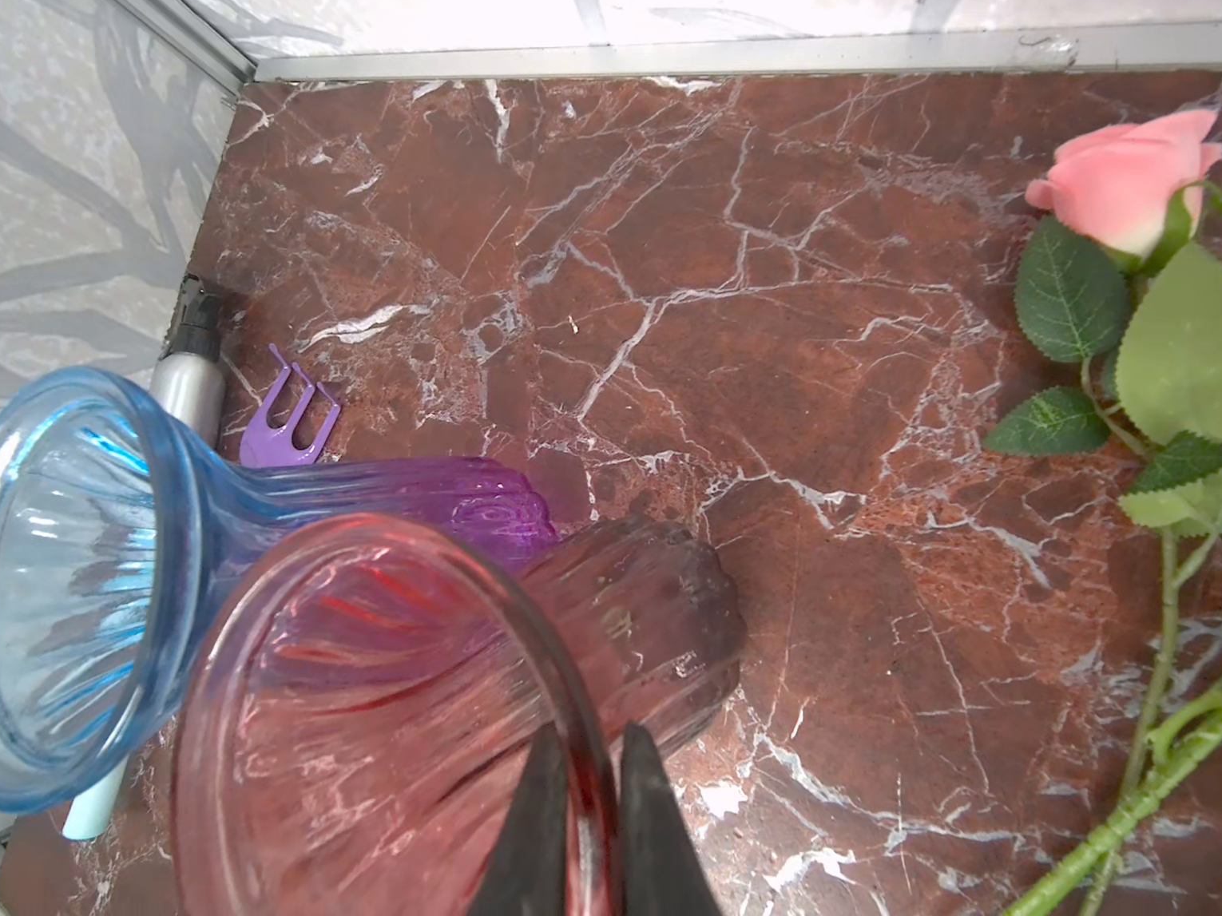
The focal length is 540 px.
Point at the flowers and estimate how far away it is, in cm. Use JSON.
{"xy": [1124, 174], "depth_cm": 21.6}
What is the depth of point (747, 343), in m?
0.299
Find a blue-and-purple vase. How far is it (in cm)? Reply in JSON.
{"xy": [57, 589], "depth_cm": 16.1}
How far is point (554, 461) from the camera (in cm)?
33.0
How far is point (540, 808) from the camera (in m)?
0.073
